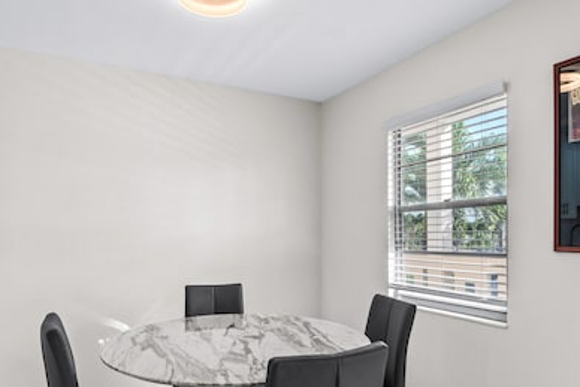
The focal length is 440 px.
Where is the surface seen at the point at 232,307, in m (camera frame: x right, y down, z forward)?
(-0.39, 0.78, 2.93)

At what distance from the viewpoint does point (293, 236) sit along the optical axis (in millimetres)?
3939

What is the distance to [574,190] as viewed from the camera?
2.07 meters

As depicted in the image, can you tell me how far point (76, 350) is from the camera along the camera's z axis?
299 centimetres

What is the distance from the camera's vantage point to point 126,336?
208 centimetres

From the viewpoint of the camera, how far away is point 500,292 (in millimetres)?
2440

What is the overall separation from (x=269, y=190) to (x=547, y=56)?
2275 millimetres

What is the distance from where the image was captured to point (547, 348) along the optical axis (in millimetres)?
2125

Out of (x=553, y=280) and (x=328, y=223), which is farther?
(x=328, y=223)

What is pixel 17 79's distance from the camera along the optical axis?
298cm

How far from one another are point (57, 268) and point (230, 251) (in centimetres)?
129

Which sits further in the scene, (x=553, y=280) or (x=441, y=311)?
(x=441, y=311)

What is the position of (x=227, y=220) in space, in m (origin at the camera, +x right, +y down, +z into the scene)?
(-0.52, 0.23, 3.65)

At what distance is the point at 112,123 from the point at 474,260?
2.65 meters

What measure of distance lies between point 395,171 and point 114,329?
2.36 metres

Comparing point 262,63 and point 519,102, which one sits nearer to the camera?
point 519,102

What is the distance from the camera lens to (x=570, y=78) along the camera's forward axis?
213cm

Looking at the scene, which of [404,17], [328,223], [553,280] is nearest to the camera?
[553,280]

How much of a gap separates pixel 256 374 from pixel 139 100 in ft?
8.09

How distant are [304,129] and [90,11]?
6.74ft

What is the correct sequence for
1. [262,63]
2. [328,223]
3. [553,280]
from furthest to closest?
[328,223], [262,63], [553,280]

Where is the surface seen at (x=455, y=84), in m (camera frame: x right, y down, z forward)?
(1.01, -0.66, 2.77)

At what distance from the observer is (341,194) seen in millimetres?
3841
